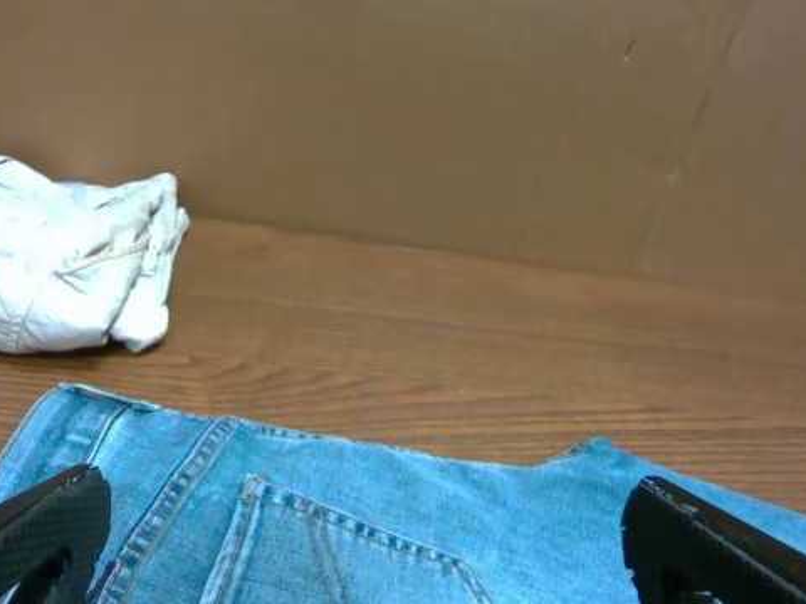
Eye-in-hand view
- the pocket at (304, 554) L/R of the fingertips: Left.
- the jeans at (271, 514) horizontal side vs hand: Left.
- the jeans at (271, 514) along-axis offset from the gripper tips: 12.7 centimetres.
- fingertip plane to the pocket at (304, 554): 10.6 centimetres.
